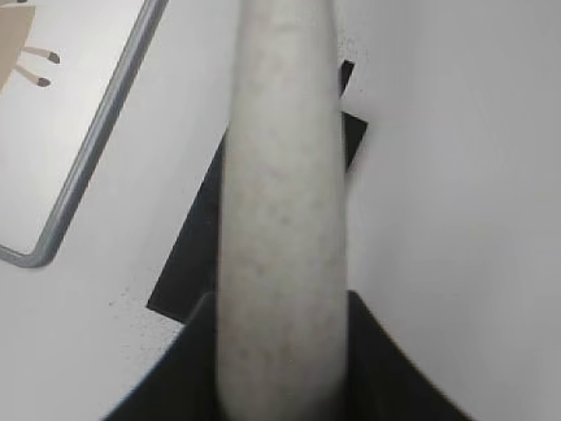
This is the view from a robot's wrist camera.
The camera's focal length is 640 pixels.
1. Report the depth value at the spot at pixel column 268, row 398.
About 3.5 inches.
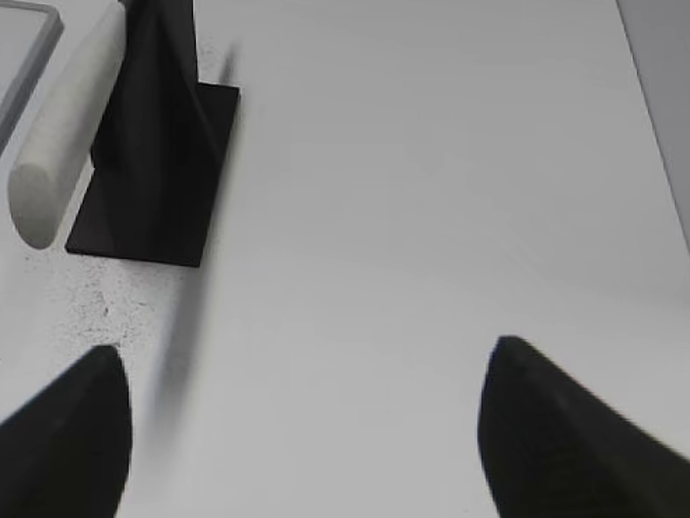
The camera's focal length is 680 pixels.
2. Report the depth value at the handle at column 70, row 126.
About 10.1 inches.
